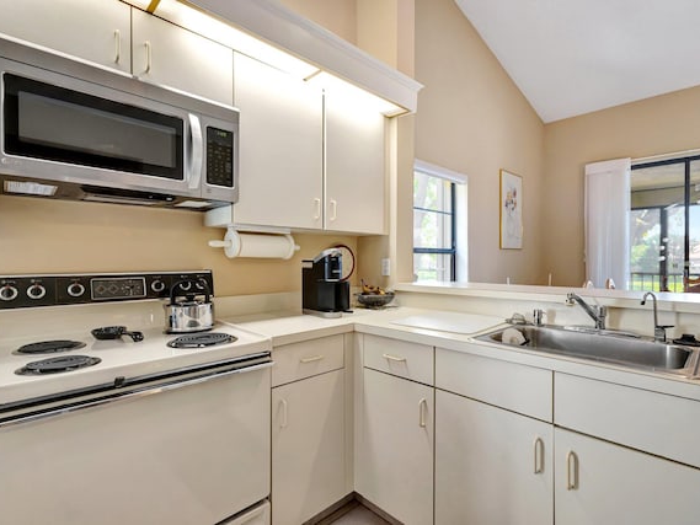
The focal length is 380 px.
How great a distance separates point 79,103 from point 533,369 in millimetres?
1677

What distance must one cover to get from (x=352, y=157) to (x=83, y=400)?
5.29ft

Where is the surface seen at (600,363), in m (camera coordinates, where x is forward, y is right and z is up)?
(1.10, 0.74, -0.30)

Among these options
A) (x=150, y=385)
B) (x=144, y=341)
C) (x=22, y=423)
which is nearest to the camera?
(x=22, y=423)

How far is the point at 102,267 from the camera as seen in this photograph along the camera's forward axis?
1.54 meters

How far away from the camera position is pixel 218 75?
1.58 meters

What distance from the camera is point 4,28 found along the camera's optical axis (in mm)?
1140

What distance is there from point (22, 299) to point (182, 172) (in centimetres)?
70

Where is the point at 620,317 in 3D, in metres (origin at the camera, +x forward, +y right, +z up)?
(1.50, 1.09, -0.22)

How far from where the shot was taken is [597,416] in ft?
3.52

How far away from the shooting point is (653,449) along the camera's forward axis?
98cm

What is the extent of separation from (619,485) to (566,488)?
0.15 metres

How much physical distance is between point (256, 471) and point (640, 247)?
5.18 metres

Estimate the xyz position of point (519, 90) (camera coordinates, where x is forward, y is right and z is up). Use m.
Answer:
(4.77, 2.17, 2.20)

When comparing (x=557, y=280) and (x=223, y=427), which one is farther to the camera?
(x=557, y=280)

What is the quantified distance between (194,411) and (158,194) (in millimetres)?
808

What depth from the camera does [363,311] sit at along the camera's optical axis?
210cm

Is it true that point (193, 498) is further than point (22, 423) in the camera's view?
Yes

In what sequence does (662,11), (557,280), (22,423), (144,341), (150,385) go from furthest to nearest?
(557,280) > (662,11) > (144,341) > (150,385) > (22,423)

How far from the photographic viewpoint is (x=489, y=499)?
51.8 inches

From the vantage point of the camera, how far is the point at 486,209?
415 centimetres

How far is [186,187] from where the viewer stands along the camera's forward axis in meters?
1.45

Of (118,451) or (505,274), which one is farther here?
(505,274)
